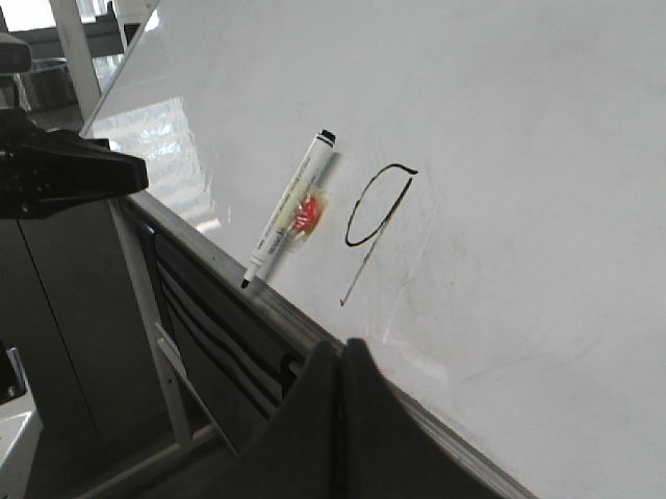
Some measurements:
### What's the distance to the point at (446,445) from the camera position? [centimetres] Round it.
26cm

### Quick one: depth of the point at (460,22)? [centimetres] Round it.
37cm

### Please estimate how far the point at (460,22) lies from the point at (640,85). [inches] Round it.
6in

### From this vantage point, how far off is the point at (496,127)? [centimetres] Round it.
32cm

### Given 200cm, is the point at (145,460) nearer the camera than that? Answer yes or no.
yes

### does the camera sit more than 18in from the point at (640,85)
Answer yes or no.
no

